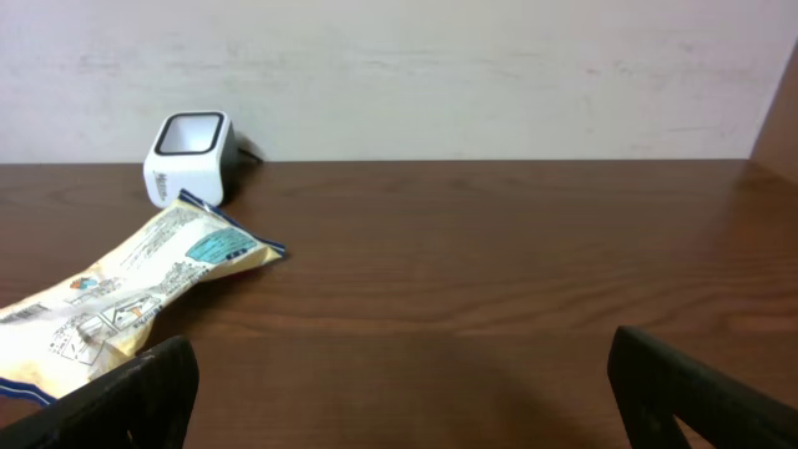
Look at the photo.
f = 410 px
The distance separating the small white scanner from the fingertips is 17.7 in.
